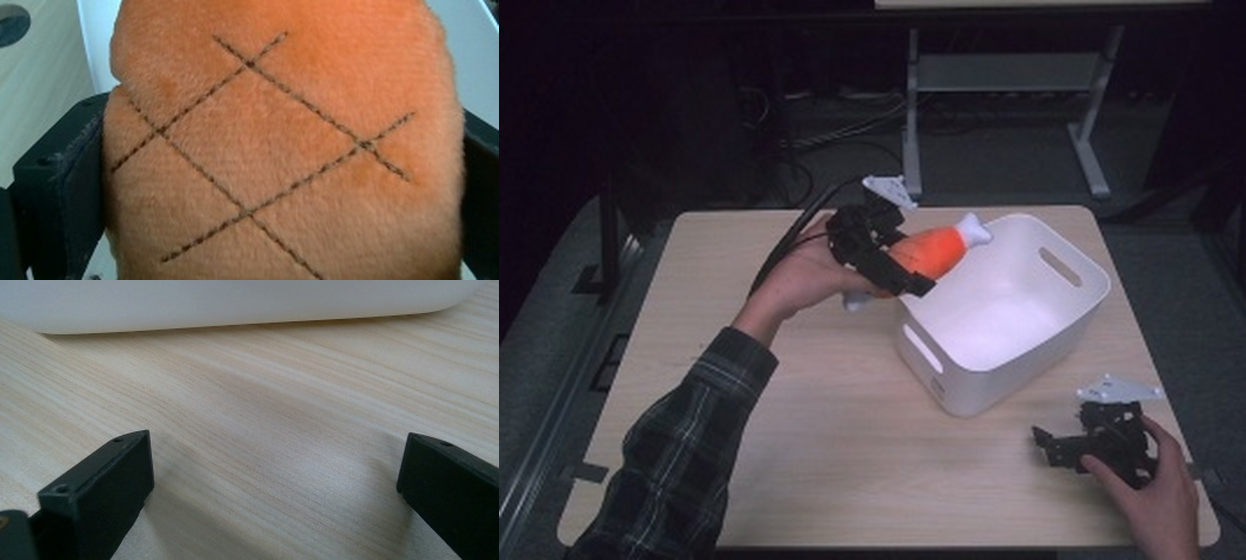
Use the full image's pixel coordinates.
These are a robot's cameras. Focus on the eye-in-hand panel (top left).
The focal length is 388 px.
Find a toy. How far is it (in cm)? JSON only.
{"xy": [277, 99], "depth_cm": 6.5}
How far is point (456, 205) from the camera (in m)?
0.065
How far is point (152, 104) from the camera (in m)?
0.069
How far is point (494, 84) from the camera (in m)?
0.183
